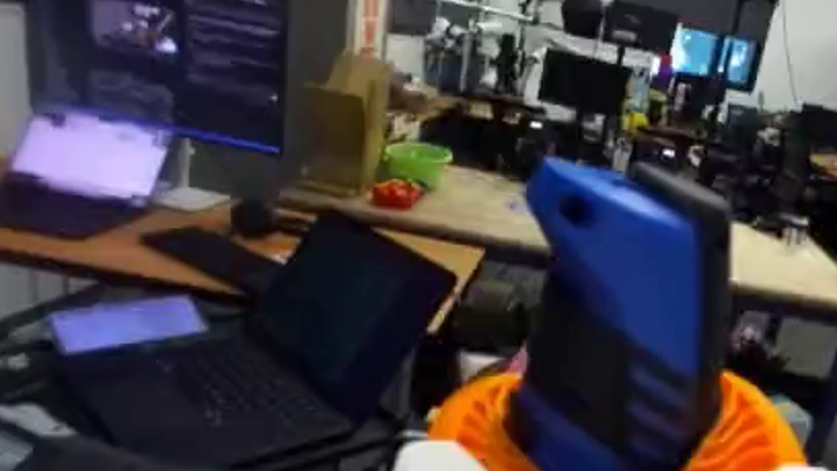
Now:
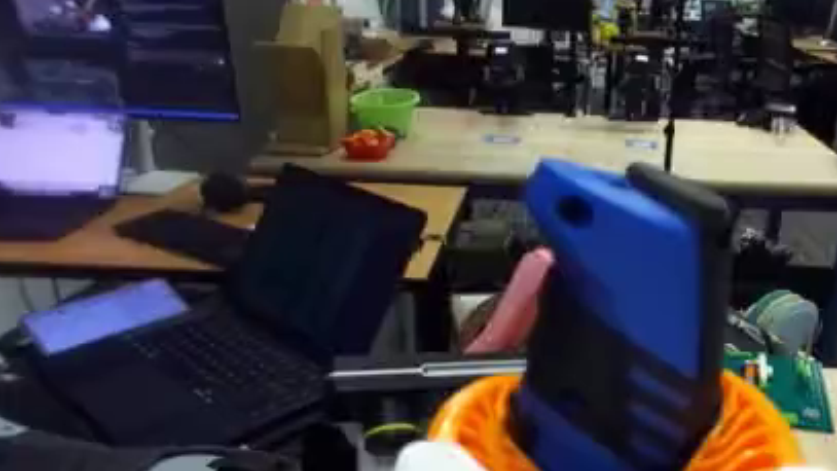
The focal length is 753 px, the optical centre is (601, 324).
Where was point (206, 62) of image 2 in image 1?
[260, 96]
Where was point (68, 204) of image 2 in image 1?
[100, 207]
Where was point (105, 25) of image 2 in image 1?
[172, 48]
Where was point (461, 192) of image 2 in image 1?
[479, 253]
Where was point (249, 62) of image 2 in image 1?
[298, 101]
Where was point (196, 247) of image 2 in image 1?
[219, 268]
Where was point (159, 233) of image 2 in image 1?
[183, 248]
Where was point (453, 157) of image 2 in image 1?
[475, 218]
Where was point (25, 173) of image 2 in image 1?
[64, 172]
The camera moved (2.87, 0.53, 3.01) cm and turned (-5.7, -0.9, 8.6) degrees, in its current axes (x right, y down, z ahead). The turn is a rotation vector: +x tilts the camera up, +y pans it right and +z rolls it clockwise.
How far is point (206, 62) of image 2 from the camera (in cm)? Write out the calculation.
Match in image 1: (260, 96)
Lens distortion: small
With the camera's turn undone = (260, 96) rotated by (5.7, 0.9, -8.6) degrees = (227, 69)
Shift in x = 227 - 206 = 21 px
Pixels from centre = 227 - 601 = -374 px
Depth = (focal length * move right - pixels from centre * move ahead) / shift = (753 * 2.87 - (-374) * 3.01) / 21 = (2161.11 - (-1125.74)) / 21 = 3286.85 / 21 = 156.5 cm
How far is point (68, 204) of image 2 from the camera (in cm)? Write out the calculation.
Match in image 1: (100, 207)
Lens distortion: small
With the camera's turn undone = (100, 207) rotated by (5.7, 0.9, -8.6) degrees = (92, 207)
Shift in x = 92 - 68 = 24 px
Pixels from centre = 92 - 601 = -509 px
Depth = (focal length * move right - pixels from centre * move ahead) / shift = (753 * 2.87 - (-509) * 3.01) / 24 = (2161.11 - (-1532.09)) / 24 = 3693.2 / 24 = 153.9 cm
